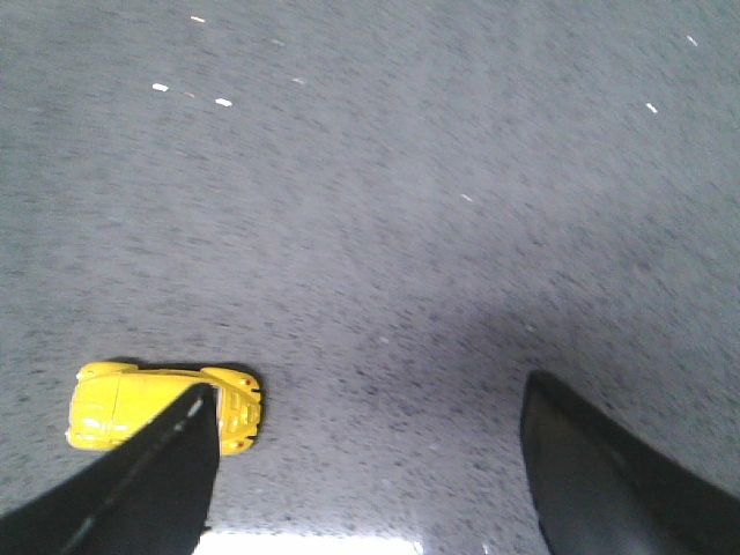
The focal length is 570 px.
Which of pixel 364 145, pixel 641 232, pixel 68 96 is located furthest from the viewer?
pixel 68 96

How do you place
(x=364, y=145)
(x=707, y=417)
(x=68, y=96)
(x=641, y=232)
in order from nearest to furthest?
(x=707, y=417), (x=641, y=232), (x=364, y=145), (x=68, y=96)

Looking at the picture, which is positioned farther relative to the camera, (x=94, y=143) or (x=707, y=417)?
(x=94, y=143)

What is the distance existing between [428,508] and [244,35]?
32.1cm

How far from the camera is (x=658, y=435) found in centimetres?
29.7

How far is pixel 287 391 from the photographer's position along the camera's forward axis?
0.324 m

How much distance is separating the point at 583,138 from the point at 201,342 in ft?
0.851

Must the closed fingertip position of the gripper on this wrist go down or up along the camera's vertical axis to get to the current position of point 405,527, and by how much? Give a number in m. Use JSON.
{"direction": "down", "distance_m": 0.105}

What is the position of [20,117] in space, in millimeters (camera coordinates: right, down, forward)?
(-238, -101, 394)

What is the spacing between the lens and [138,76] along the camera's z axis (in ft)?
1.289

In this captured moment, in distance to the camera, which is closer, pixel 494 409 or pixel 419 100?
pixel 494 409

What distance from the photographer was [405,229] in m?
0.343

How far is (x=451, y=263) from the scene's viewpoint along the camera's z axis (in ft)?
1.096

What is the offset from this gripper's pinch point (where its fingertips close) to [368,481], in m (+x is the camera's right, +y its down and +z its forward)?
(-0.002, 0.085, 0.190)

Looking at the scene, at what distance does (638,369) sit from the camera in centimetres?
30.7

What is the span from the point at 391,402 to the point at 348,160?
0.151m

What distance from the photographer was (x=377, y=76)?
373mm

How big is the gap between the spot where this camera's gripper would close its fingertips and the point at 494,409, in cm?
20.9

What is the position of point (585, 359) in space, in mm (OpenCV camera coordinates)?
(119, 52, 312)

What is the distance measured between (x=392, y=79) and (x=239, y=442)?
0.241 meters

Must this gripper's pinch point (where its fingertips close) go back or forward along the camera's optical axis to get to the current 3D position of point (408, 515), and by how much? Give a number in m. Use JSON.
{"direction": "forward", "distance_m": 0.183}

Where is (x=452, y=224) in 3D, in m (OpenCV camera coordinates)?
(0.052, -0.023, 0.340)

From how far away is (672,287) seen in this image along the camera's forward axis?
317mm

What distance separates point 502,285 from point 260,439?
162 mm

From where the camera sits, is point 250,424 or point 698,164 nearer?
point 250,424

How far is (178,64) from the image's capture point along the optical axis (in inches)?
15.44

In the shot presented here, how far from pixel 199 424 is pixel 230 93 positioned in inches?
12.67
